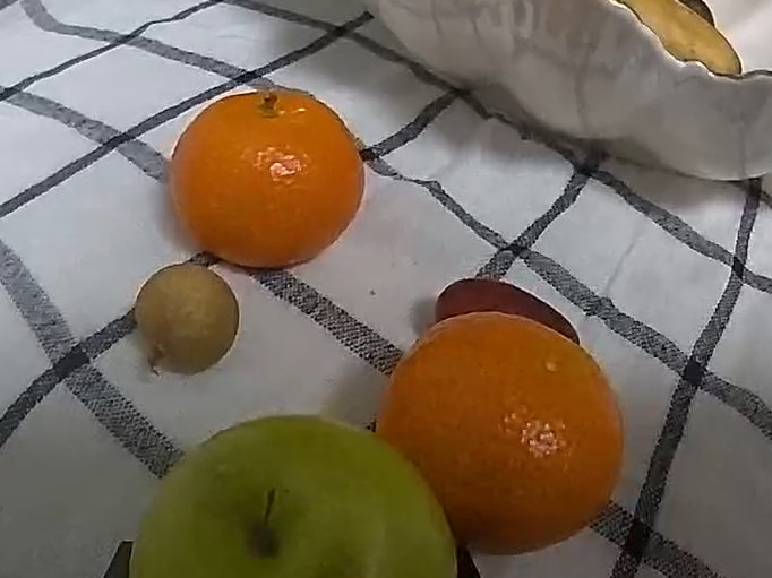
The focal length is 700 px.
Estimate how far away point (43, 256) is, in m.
0.177
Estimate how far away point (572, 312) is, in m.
0.171
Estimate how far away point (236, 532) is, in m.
0.089
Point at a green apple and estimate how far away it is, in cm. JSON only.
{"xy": [296, 557], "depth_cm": 8.6}
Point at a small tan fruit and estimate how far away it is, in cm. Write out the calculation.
Position in the image: (188, 317)
Endpoints: (170, 265), (206, 369)
Size in the image = sqrt((206 - 170)^2 + (369 - 265)^2) = 110 px
Actual size: about 2.4 cm
Distance = focal length * actual size / size in the image = 700 * 2.4 / 110 = 15.3 cm
